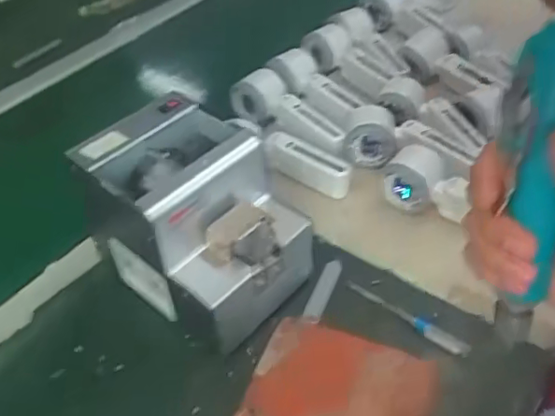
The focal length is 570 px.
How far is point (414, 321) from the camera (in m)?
0.520
